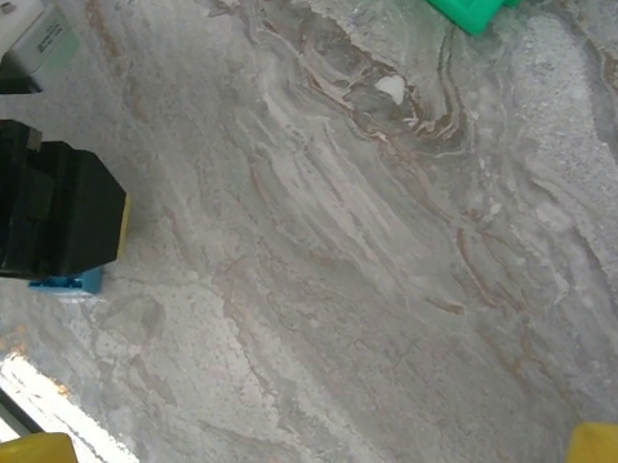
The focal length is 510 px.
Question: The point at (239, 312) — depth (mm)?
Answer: 295

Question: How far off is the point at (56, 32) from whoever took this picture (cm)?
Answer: 24.5

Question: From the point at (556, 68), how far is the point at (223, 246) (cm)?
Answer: 25.5

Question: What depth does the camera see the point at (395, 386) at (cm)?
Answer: 28.4

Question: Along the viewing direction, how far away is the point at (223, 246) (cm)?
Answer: 30.6

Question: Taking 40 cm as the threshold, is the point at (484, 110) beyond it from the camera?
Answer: no

